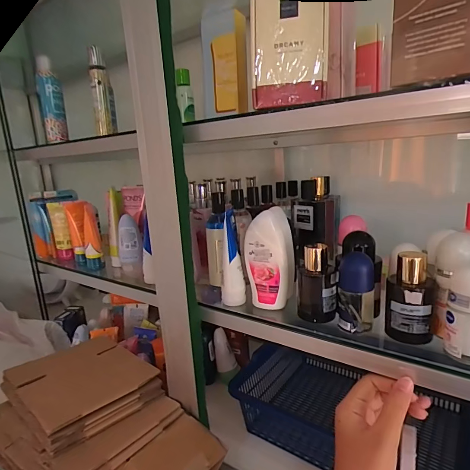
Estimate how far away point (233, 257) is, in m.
0.440
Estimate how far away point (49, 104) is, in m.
0.703
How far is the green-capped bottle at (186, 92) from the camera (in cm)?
67.1
